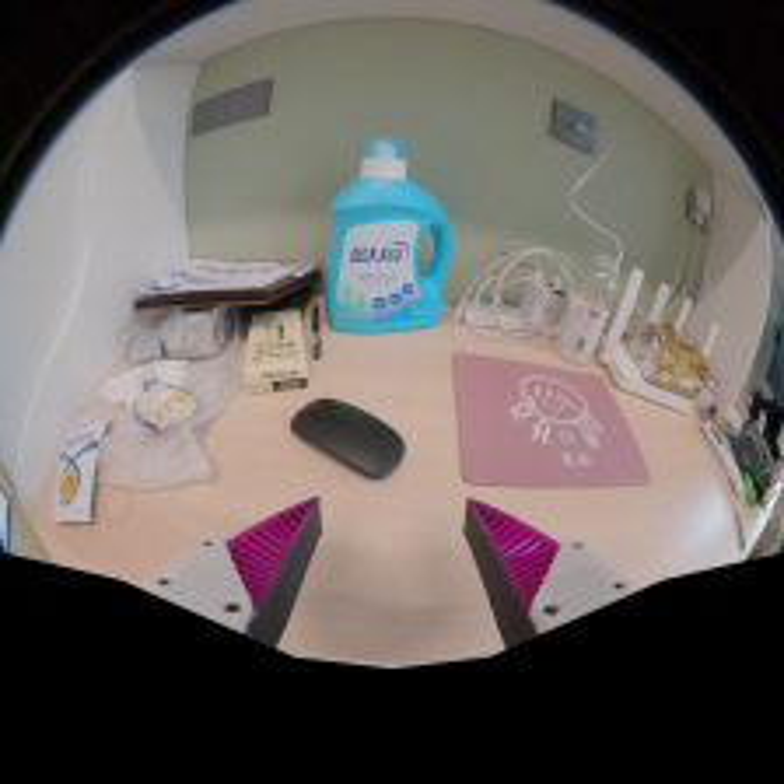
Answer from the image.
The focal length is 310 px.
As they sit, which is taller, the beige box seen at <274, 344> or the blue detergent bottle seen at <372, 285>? blue detergent bottle
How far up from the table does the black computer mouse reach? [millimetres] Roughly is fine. 17
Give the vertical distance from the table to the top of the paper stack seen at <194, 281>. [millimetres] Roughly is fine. 92
